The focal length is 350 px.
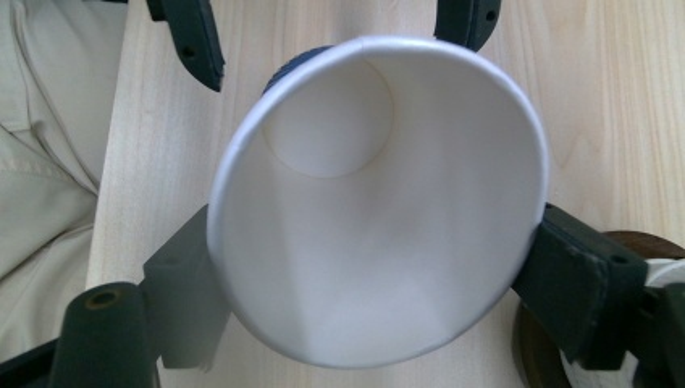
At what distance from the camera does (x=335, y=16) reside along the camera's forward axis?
0.19m

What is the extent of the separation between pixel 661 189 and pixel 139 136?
0.899 ft

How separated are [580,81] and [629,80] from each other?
0.03 meters

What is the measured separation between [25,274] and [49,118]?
0.10 m

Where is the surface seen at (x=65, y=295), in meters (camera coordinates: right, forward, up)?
(-0.182, 0.230, -0.066)

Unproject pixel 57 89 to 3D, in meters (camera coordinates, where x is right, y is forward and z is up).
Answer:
(-0.195, 0.239, 0.072)

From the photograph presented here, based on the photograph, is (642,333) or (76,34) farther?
(76,34)

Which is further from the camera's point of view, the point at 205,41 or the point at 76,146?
the point at 76,146

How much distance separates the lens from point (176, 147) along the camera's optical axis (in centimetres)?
17.7

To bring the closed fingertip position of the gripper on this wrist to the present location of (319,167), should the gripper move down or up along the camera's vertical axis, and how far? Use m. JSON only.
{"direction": "up", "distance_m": 0.020}

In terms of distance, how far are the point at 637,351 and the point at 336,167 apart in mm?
107

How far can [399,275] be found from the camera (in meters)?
0.10

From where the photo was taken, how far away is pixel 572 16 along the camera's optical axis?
0.20 metres

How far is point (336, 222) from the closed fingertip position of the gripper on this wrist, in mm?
12

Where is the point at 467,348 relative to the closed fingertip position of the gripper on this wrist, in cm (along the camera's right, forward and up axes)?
(5.2, 5.4, -6.5)

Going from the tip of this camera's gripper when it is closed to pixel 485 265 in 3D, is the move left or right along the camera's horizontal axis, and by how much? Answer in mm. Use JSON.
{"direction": "right", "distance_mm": 27}

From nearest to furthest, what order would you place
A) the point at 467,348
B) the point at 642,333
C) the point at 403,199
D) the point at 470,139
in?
the point at 642,333
the point at 470,139
the point at 403,199
the point at 467,348

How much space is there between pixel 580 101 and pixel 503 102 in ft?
0.54

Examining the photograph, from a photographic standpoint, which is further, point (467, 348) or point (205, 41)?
point (467, 348)

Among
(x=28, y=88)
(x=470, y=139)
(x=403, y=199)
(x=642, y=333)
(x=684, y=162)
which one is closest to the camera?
(x=642, y=333)

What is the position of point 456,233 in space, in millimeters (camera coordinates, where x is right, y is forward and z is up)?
(31, 93, -10)

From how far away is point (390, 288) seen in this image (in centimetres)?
9.6

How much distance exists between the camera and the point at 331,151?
14.3 cm

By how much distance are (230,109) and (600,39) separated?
0.694ft

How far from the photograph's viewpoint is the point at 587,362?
70mm

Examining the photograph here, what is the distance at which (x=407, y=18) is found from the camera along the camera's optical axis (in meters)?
0.20

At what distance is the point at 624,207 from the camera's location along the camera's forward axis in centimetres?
18.2
